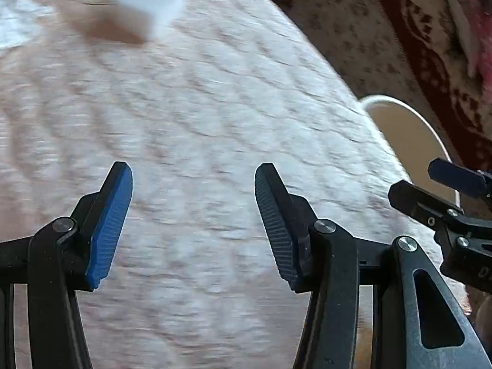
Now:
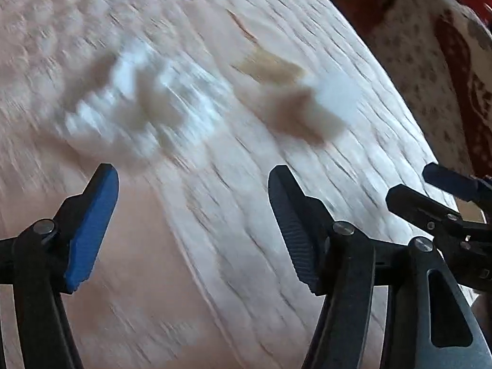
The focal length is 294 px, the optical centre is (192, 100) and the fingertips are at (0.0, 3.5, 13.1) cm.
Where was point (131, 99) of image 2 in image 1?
out of view
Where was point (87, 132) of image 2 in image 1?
out of view
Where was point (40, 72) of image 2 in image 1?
out of view
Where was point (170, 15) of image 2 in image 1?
out of view
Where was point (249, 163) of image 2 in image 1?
[57, 64]
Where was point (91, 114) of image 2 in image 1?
out of view
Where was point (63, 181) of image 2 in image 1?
out of view
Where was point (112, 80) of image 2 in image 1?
out of view
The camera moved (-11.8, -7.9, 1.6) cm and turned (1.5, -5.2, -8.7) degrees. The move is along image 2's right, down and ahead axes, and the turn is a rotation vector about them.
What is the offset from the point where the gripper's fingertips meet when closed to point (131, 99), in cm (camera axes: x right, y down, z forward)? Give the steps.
Same point in image 1: out of view, so can't triangulate
Estimated depth: about 18.7 cm
Right of the camera = (x - centre x) * depth / focal length = (131 - 192) * 18.7 / 294 = -3.9 cm
Down from the camera = (y - centre y) * depth / focal length = (99 - 100) * 18.7 / 294 = -0.1 cm
From the fingertips = (right, down, depth) - fingertips = (-3.9, -0.1, 18.7) - (0.0, 3.5, 13.1) = (-3.9, -3.6, 5.6) cm
Between the fingers? no
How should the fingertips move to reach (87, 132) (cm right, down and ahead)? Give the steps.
Same point in image 1: out of view, so can't triangulate
Estimated depth: about 16.3 cm
Right of the camera: about -6.1 cm
Down from the camera: about 1.9 cm
From the fingertips = (right, down, depth) - fingertips = (-6.1, 1.9, 16.3) - (0.0, 3.5, 13.1) = (-6.1, -1.6, 3.2) cm
Between the fingers? no
